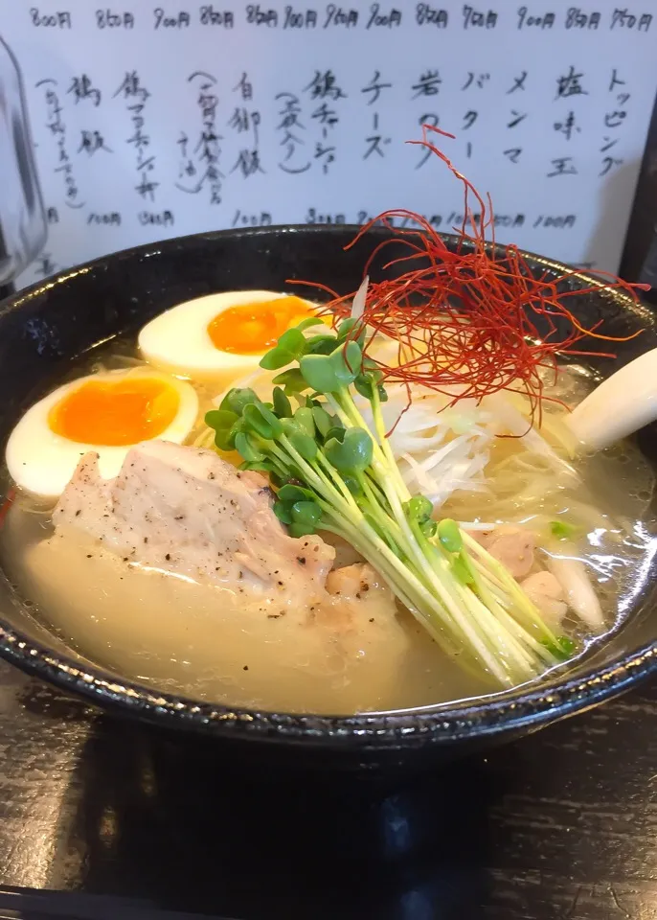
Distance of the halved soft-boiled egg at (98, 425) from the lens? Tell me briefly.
It's about 0.295 meters away.
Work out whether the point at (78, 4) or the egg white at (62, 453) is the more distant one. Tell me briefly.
The point at (78, 4) is the more distant one.
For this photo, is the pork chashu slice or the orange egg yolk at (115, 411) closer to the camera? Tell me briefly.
The pork chashu slice.
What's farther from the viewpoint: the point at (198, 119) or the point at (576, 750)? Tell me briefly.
Farther: the point at (198, 119)
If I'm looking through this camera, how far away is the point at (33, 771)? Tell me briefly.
It's 0.238 meters away.
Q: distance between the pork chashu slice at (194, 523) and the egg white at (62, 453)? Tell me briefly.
They're about 0.057 meters apart.
